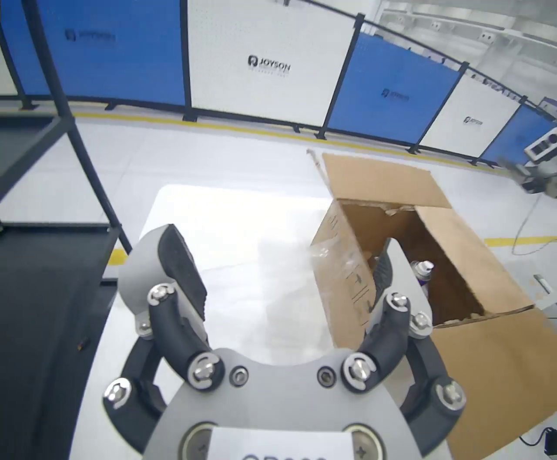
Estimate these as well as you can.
- the spot at (235, 16) camera distance: 1.58 metres
- the spot at (253, 103) camera distance: 2.10 metres
- the spot at (87, 144) camera distance: 1.55 metres
- the spot at (374, 255) camera distance: 0.52 metres
- the spot at (250, 42) camera distance: 1.72 metres
